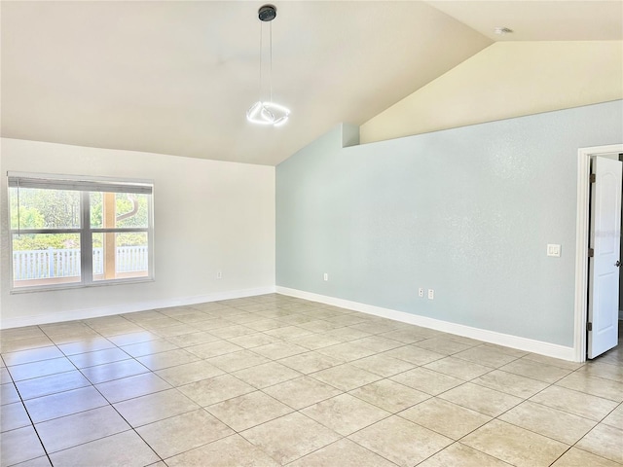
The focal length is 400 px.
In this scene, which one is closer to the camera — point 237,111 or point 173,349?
point 173,349

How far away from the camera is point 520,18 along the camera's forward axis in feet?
11.9

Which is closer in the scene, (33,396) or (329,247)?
(33,396)

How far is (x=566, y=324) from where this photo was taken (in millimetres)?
3932

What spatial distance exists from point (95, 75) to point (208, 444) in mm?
3727

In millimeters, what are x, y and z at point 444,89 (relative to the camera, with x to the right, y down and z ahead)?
(1749, -1890, 5289)

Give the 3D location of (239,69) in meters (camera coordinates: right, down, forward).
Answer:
(-0.80, -1.84, 4.51)

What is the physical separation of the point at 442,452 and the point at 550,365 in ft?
6.78

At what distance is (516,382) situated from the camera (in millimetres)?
3381

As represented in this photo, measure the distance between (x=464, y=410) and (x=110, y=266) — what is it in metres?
5.04

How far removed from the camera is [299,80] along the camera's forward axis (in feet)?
16.1

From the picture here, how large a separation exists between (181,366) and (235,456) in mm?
1631

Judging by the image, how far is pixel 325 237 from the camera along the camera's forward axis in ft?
21.4

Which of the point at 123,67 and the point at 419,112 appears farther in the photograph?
the point at 419,112

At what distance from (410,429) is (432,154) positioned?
11.2 feet

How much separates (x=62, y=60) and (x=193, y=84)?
4.19 feet

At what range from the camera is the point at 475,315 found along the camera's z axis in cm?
462

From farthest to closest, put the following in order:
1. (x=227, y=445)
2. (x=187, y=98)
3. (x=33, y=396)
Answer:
1. (x=187, y=98)
2. (x=33, y=396)
3. (x=227, y=445)

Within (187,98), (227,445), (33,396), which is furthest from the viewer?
(187,98)

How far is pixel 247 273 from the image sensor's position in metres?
7.19

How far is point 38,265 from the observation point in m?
5.23

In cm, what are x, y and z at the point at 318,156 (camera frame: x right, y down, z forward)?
(12, -127, 659)

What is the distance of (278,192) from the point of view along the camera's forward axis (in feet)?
24.4
